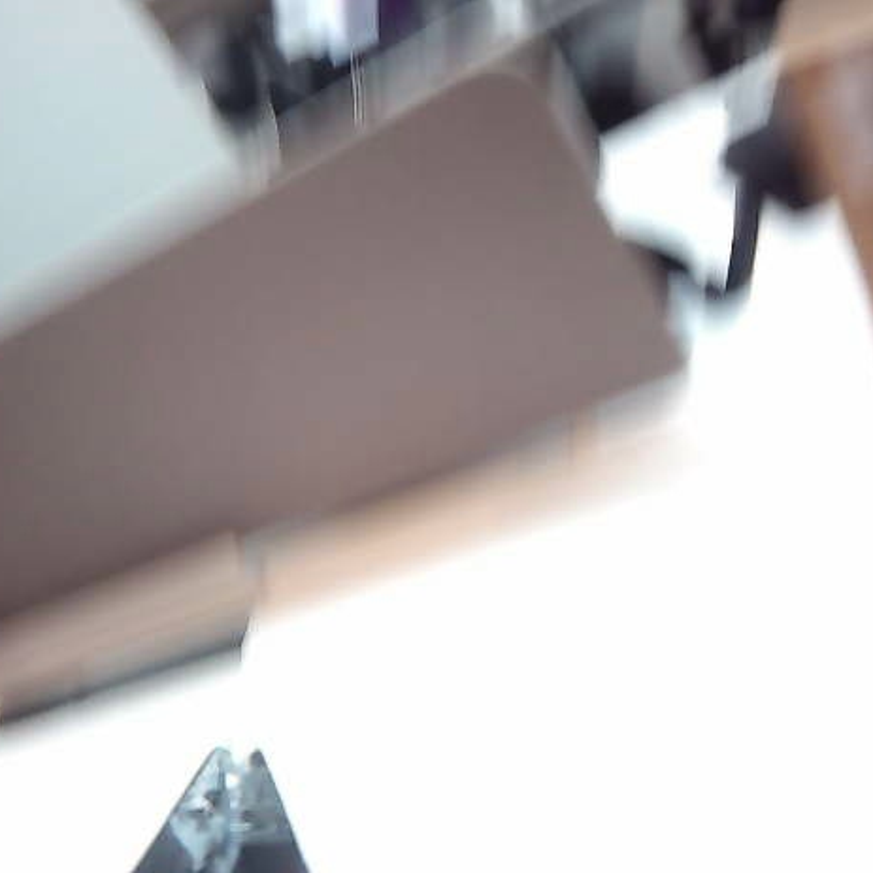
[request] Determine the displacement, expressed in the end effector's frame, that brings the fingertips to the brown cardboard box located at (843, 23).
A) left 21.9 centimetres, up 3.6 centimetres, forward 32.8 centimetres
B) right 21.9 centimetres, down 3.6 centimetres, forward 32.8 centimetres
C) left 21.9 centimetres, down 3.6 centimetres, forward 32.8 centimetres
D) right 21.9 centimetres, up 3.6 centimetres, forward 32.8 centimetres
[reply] D
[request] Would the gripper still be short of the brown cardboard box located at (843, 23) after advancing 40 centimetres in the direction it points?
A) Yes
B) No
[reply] B
